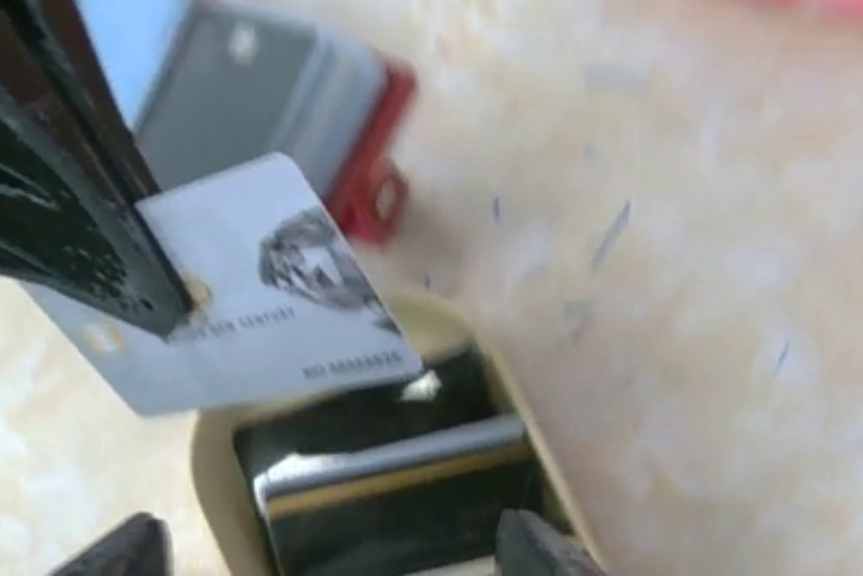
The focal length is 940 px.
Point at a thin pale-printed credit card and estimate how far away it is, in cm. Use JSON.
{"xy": [290, 333], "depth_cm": 19.4}
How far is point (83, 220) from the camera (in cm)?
17.6
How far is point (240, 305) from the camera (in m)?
0.194
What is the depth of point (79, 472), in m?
0.339
